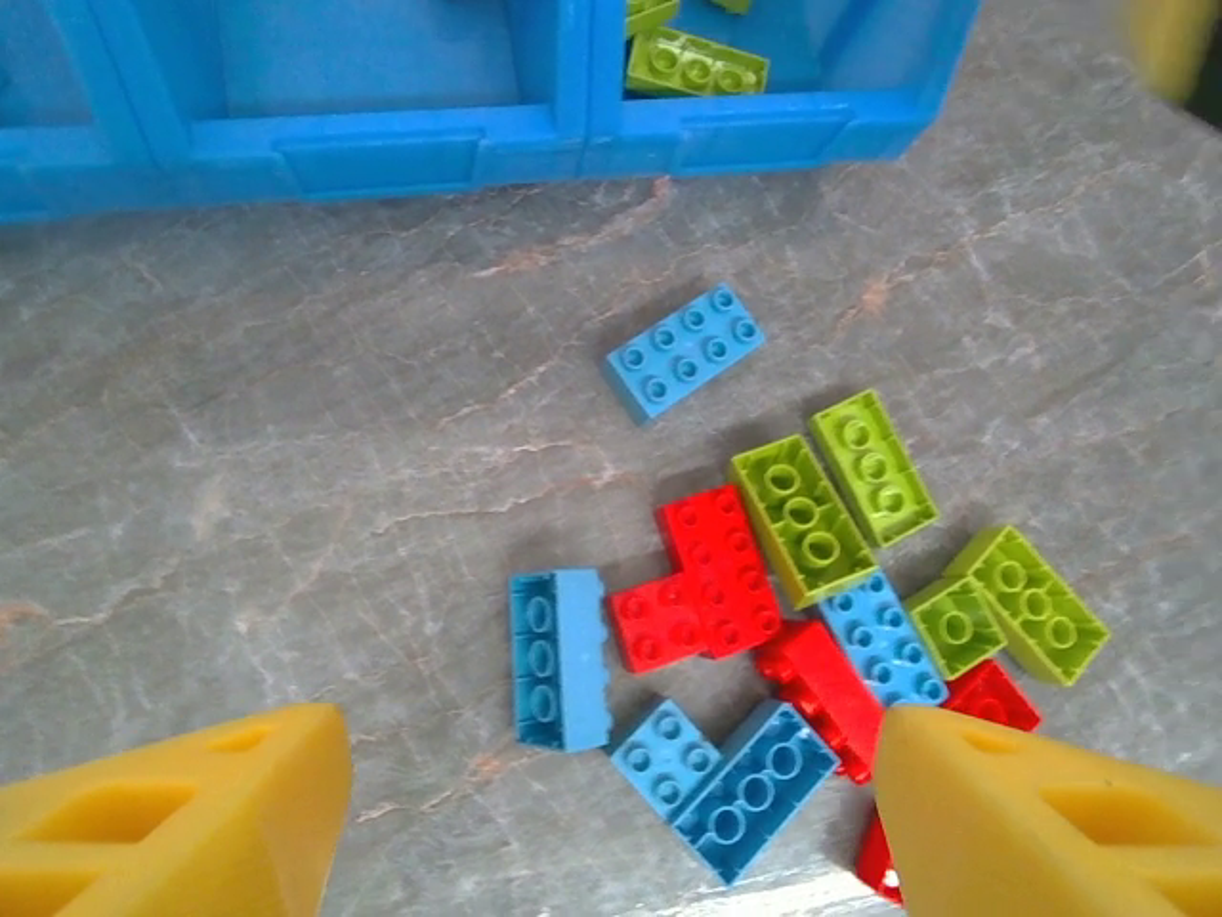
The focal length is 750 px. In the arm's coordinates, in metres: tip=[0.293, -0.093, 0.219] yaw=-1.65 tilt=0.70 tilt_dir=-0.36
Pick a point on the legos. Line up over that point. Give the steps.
Legos: pixel (716, 574)
Where the gripper would land: (501, 661)
Gap right in the image ≈ 0.084 m
Gap up in the image ≈ 0.033 m
Image right, in the arm's axes = (cos(yaw), sin(yaw)) = (cos(-1.65), sin(-1.65)) = (-0.079, -0.997)
Image up, in the arm's axes = (-sin(yaw), cos(yaw)) = (0.997, -0.079)
Move = gap right × image right + gap up × image up = 0.084 × (-0.079, -0.997) + 0.033 × (0.997, -0.079) = (0.026, -0.086) m
Target = tip + move = (0.293, -0.093) + (0.026, -0.086) = (0.319, -0.179) m
Distance to move = √(0.026² + (-0.086)²) = 0.090 m
Lined up before the move (within 0.02 m)? 0.090 ≥ 0.02, so no
